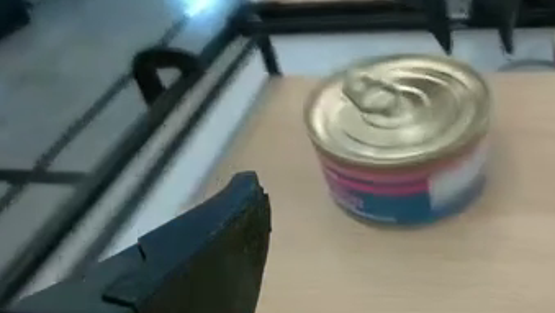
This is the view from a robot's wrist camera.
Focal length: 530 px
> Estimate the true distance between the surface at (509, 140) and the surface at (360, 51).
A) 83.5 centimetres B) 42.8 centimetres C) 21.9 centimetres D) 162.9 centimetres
B
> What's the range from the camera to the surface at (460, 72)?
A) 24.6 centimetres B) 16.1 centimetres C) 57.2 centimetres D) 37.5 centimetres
A
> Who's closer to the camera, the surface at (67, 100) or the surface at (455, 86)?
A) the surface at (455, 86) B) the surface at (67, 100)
A
